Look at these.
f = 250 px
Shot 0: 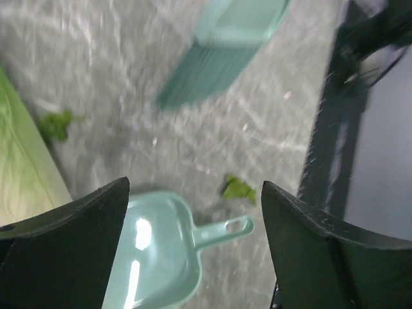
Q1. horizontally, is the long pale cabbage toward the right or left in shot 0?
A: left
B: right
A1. A: left

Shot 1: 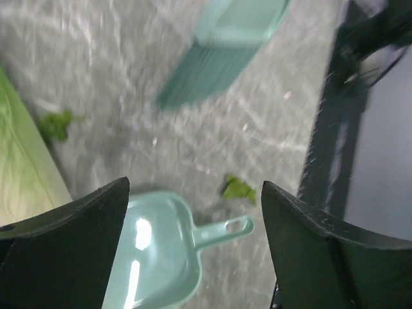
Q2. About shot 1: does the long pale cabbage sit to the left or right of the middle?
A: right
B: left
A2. B: left

